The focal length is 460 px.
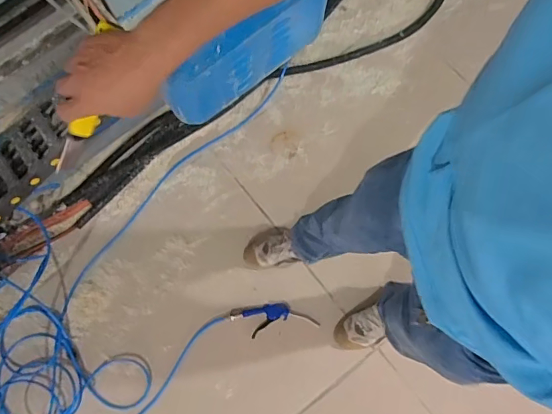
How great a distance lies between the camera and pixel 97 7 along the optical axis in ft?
2.51

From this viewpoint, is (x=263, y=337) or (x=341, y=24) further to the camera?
(x=341, y=24)

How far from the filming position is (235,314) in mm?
1363

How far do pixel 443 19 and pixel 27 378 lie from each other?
68.67 inches

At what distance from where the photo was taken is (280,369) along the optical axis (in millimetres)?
1365

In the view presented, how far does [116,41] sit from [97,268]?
106.5cm

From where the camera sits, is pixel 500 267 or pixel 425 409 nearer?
pixel 500 267

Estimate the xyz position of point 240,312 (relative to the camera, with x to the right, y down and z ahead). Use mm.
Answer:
(-107, 314, 1366)

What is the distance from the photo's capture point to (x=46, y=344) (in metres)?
1.34

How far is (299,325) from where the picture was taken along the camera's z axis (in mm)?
1362

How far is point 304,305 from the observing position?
139.7cm

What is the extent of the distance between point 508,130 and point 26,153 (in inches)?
37.45

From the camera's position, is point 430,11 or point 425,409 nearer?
point 425,409

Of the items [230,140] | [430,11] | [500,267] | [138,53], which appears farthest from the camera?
[430,11]

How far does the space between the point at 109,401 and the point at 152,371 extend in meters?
0.14

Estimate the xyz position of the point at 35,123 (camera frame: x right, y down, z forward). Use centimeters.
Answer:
(-52.8, -18.4, 97.6)

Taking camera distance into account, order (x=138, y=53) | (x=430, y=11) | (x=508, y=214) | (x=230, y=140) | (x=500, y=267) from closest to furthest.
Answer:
(x=508, y=214)
(x=500, y=267)
(x=138, y=53)
(x=230, y=140)
(x=430, y=11)

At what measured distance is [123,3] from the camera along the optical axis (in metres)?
0.81

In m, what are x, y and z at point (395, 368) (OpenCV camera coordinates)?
(0.347, 0.472, 1.378)

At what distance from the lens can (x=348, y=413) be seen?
4.519 feet

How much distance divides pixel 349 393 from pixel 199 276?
56.6cm

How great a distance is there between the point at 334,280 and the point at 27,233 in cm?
93.4

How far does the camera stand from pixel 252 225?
1452mm
